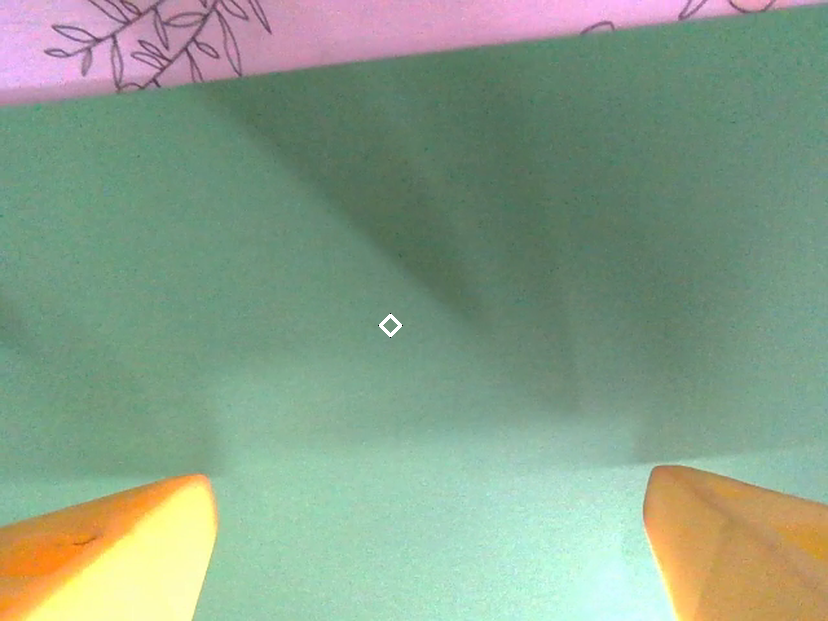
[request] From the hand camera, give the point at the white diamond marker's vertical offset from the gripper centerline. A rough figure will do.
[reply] up by 3 centimeters
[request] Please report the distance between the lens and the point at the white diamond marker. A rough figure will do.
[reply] approx. 9 centimeters
